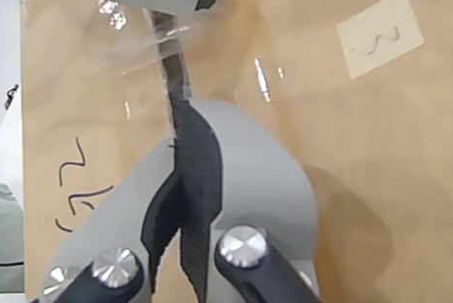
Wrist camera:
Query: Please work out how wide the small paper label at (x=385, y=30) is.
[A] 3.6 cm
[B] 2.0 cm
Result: B
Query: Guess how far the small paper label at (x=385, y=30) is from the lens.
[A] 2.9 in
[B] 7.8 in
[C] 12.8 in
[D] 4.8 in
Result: D
